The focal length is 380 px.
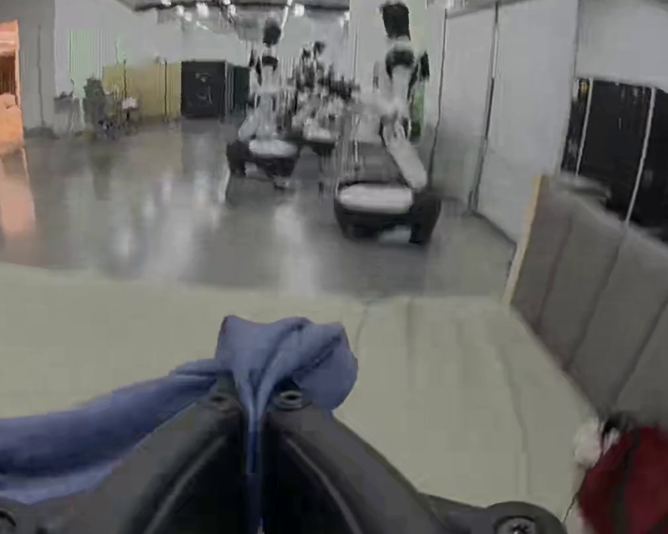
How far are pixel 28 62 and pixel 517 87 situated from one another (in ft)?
24.274

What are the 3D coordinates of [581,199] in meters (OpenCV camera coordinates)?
(0.625, -0.142, 0.811)

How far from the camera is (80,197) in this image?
9.143 ft

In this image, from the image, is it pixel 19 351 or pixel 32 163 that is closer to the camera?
pixel 19 351

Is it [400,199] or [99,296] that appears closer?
[99,296]

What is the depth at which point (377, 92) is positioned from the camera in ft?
6.920

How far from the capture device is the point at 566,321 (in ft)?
2.621

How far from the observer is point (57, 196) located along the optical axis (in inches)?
108.09

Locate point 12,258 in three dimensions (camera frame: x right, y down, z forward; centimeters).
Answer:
(-194.4, 0.9, 172.1)

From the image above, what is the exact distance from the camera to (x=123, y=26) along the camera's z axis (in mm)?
5576

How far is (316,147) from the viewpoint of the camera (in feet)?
14.759

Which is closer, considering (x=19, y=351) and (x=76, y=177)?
(x=19, y=351)

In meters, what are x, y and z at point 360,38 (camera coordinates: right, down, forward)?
(0.523, -3.331, 4.884)

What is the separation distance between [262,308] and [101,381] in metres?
0.426

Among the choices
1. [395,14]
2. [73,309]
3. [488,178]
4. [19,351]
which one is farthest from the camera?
[488,178]

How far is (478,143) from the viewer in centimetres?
308.0

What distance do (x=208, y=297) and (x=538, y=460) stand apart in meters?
0.831

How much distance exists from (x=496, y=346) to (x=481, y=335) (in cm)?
5.3

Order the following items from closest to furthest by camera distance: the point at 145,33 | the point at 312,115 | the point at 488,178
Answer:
the point at 488,178 < the point at 312,115 < the point at 145,33

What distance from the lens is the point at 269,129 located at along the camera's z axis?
3.737 metres

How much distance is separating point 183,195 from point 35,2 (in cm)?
546.9

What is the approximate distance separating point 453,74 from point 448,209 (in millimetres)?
1396

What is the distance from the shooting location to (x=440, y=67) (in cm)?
358.2
